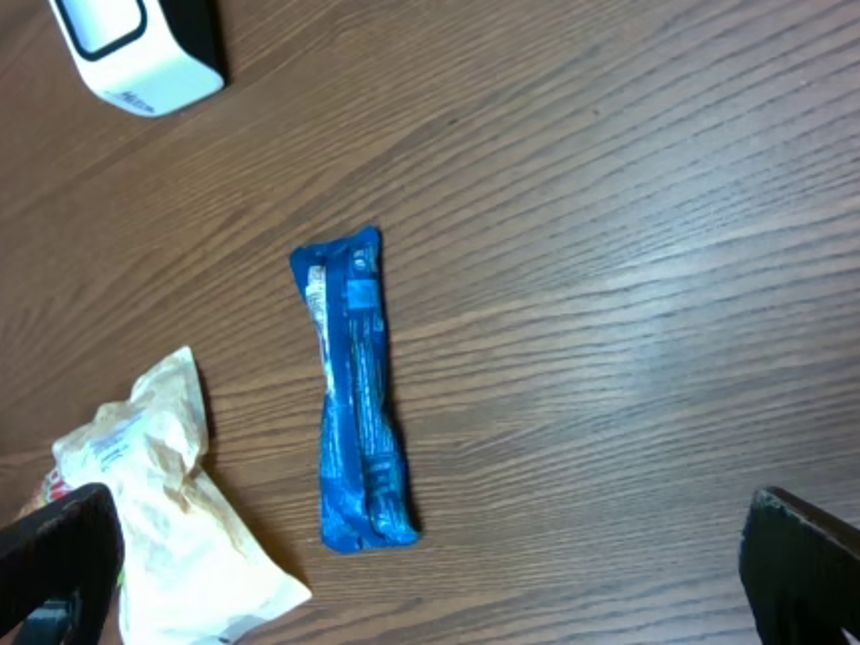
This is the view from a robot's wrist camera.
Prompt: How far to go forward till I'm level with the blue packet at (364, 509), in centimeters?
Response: 23.0 cm.

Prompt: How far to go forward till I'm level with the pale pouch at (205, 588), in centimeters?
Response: 23.6 cm.

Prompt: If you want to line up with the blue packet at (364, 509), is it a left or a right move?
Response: Left.

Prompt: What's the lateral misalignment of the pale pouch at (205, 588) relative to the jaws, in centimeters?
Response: 15.2 cm left.

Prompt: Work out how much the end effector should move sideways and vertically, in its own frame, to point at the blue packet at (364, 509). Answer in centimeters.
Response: 4.0 cm left, 21.8 cm down.

